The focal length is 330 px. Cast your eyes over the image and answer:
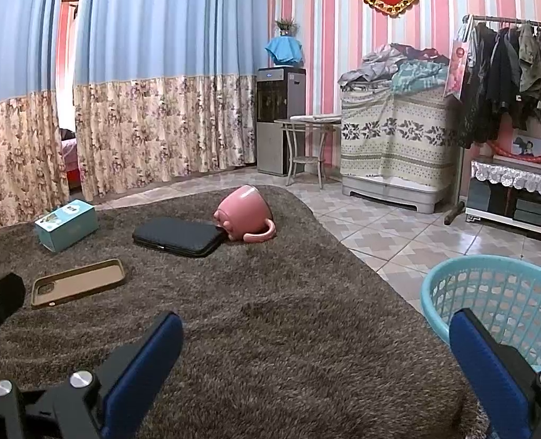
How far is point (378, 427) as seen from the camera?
205 mm

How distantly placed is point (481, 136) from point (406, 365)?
1865 mm

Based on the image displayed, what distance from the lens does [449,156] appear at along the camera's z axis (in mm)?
1891

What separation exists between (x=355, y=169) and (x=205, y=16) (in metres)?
1.96

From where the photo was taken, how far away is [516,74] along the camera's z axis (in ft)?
4.29

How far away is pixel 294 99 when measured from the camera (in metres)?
2.87

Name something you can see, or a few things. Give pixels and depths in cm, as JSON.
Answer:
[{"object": "blue basket", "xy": [509, 311], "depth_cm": 40.2}]

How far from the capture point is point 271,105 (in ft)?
9.67

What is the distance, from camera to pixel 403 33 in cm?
211.0

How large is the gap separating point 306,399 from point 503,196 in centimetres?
200.0

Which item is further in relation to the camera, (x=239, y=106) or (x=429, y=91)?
(x=239, y=106)

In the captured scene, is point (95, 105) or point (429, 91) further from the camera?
point (95, 105)

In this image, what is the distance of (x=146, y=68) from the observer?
7.771 feet

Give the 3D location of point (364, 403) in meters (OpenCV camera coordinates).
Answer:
(0.071, 0.150, 0.226)

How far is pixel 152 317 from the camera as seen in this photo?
0.34 m

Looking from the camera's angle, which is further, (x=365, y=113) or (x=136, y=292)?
(x=365, y=113)

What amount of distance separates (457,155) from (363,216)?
81.3cm

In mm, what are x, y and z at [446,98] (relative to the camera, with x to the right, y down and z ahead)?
(1046, -745, 1672)
